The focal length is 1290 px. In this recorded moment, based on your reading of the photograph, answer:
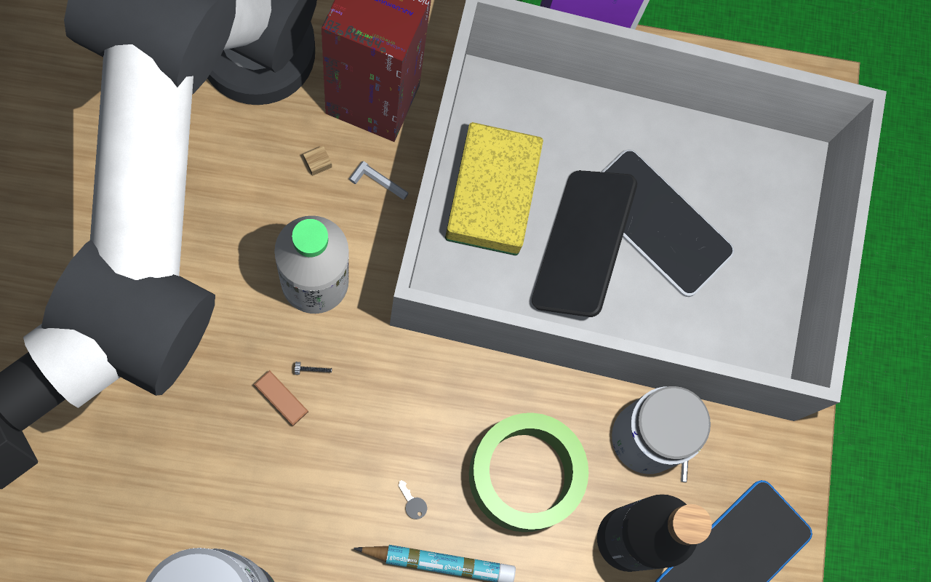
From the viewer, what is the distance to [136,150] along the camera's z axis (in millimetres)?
932

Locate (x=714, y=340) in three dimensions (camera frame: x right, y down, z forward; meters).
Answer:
(0.242, 0.048, 1.252)

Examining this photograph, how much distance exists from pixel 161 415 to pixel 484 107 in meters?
0.43

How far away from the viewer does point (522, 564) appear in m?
1.19

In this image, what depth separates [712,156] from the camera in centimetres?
129.7

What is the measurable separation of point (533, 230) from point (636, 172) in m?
0.12

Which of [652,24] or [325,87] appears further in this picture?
[652,24]

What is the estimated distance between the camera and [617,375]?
1.22 meters

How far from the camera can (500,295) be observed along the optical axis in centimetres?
124.3

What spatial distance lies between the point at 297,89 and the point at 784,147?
1.617 ft

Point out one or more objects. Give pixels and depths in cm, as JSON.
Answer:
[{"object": "phone", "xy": [585, 243], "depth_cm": 123.2}]

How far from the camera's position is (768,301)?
126.6 centimetres

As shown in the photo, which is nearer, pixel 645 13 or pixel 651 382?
pixel 651 382

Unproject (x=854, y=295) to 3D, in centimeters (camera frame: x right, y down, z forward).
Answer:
(34.7, 0.4, 115.1)

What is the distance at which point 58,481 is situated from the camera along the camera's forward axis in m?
1.17

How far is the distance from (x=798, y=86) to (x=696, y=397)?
1.037 ft

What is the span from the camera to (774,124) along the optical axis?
129.9 centimetres

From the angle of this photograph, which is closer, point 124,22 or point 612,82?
point 124,22
